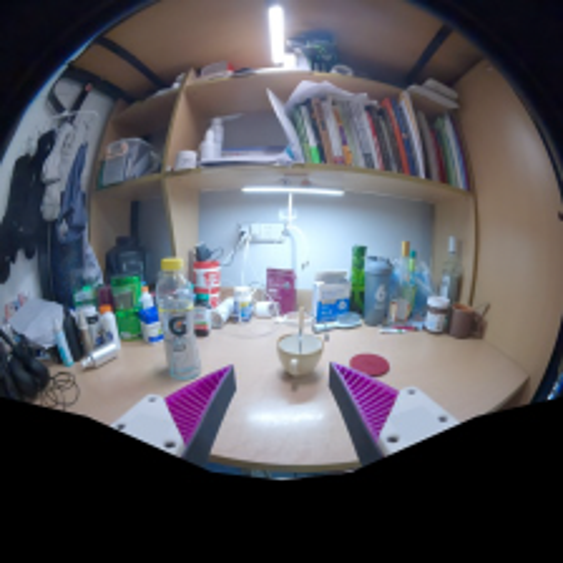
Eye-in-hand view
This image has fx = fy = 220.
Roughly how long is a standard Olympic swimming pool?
50 metres

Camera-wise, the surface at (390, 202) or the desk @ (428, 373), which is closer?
the desk @ (428, 373)

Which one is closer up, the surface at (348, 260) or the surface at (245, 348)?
the surface at (245, 348)

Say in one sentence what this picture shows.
It shows a cluttered wooden desk with bottles, a cup and other items under a shelf of books, with my two gripper fingers reaching in from the bottom.

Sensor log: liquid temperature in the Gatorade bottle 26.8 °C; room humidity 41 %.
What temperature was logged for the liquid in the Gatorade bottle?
26.8 °C

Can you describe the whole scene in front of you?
I'm facing a wooden desk with a light-coloured cup near the middle, a Gatorade bottle to its left and a flat red disc to its right. Many bottles, containers and boxes line the back of the desk, and books stand on a shelf above. Dark clothes hang on the left, and my gripper's magenta-lined fingers are at the bottom.

